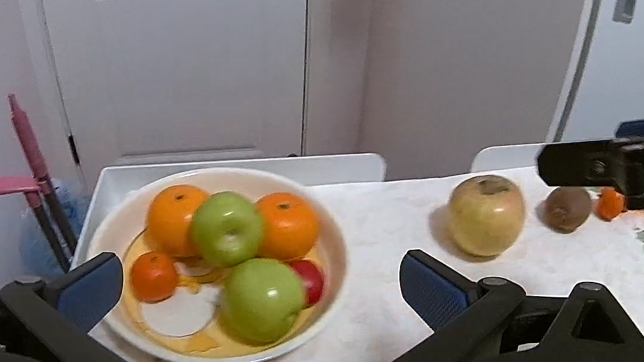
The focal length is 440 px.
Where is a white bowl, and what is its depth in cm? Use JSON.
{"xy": [123, 225], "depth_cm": 35.7}
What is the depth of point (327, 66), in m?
1.324
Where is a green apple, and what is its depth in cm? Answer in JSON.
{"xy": [262, 294], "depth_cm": 27.0}
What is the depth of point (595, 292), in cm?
7.8
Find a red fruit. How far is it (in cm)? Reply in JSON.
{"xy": [311, 278], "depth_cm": 30.9}
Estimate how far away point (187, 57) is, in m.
1.267
